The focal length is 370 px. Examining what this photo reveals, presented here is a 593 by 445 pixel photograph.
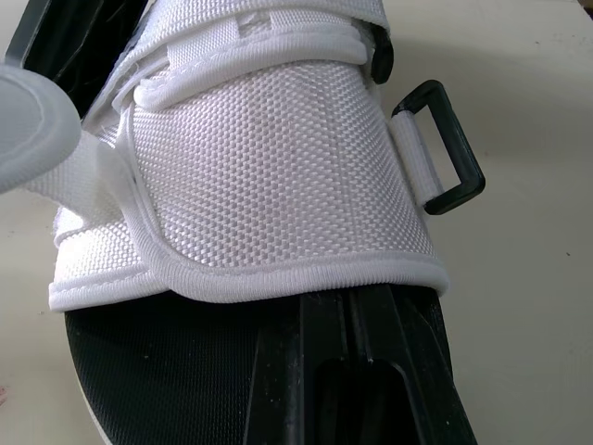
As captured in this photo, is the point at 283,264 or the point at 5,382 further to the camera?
the point at 5,382

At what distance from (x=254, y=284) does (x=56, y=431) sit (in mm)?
68

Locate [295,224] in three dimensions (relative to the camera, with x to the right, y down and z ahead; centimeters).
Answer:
(-0.1, 0.0, 6.8)

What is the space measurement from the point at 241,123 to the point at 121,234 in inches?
1.43

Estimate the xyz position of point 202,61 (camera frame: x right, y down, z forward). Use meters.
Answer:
(-0.021, -0.036, 0.080)

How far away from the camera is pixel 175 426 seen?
0.252ft

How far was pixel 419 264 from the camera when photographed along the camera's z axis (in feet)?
0.227

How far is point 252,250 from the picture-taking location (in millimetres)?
67

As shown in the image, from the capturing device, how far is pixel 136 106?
8.9cm

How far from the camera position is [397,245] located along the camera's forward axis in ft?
0.226

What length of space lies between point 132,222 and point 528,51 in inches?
9.31

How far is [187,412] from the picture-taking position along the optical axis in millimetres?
78

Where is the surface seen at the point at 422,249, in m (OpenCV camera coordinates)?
(0.025, 0.005, 0.072)

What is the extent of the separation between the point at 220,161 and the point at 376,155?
34 millimetres

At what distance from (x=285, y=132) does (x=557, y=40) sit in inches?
9.10

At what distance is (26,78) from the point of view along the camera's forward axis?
66mm

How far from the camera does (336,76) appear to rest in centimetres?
8.3

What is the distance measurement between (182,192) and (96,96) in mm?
52

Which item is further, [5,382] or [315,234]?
[5,382]

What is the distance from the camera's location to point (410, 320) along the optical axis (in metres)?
0.064
